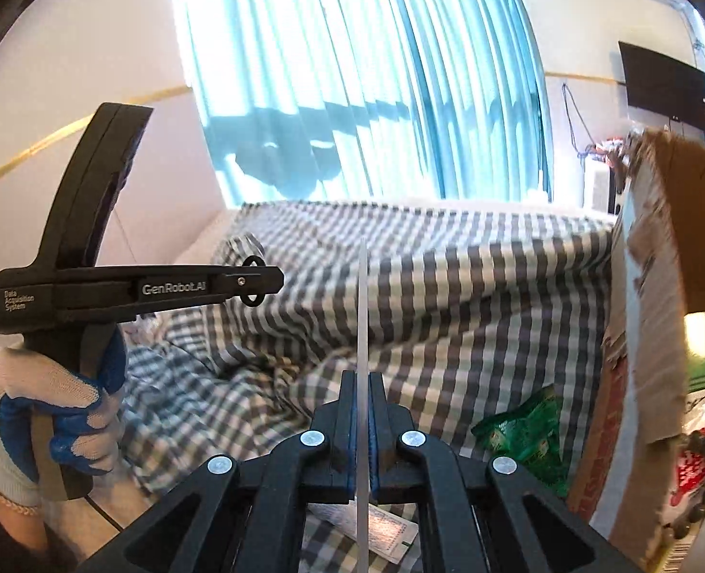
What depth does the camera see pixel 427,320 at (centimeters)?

About 25.1 centimeters.

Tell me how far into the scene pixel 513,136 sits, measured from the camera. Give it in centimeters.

About 159.7 centimeters.

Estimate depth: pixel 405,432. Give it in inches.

About 3.0 inches.

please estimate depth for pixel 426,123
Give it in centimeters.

About 186.1 centimeters.

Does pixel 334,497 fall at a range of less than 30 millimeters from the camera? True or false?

False.

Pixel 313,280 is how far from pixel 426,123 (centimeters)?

About 204.0 centimeters.

